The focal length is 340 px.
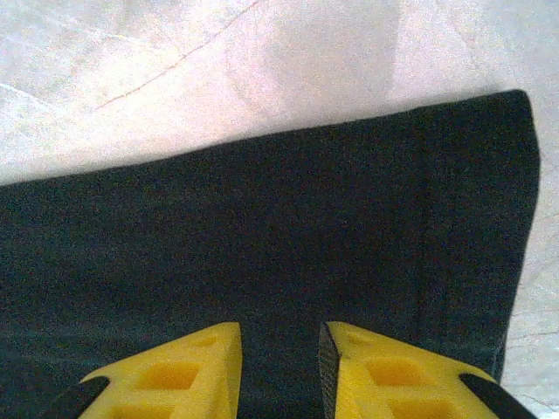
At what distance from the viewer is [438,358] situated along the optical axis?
6.9cm

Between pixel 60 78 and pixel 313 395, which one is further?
pixel 313 395

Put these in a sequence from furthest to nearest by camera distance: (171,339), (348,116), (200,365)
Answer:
(171,339), (348,116), (200,365)

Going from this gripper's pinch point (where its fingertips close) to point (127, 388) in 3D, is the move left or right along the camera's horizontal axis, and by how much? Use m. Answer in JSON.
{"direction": "left", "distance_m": 0.027}

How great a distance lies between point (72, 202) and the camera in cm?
10.5

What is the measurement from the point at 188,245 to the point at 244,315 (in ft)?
0.094

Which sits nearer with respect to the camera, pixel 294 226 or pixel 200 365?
pixel 200 365

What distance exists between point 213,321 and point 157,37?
0.085m

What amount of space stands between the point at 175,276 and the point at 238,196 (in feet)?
0.112

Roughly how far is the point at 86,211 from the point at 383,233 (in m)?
0.088

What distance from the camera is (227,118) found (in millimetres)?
93

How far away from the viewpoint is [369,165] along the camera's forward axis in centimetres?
8.9

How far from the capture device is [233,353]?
0.260 ft

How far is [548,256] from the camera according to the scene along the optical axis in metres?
0.097

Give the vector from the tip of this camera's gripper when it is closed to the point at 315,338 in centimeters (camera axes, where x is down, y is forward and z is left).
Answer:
(0.6, 1.7, -1.1)

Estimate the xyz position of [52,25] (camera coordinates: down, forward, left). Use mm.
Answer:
(-49, 89, 58)

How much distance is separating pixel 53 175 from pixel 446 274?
4.80 inches

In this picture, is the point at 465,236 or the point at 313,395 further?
the point at 313,395

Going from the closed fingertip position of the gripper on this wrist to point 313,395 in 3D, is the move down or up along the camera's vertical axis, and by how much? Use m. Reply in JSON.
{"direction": "down", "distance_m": 0.030}

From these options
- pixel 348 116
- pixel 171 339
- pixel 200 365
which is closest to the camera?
pixel 200 365

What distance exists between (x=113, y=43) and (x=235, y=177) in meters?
0.047

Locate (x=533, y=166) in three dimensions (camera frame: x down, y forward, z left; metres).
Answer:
(-0.011, 0.086, -0.065)

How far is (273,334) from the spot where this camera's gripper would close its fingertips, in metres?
0.019

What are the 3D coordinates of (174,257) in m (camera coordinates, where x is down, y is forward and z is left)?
(0.014, 0.107, 0.032)

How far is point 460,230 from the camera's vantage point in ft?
0.299

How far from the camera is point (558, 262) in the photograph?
9.7 cm

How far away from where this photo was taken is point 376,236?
0.308ft
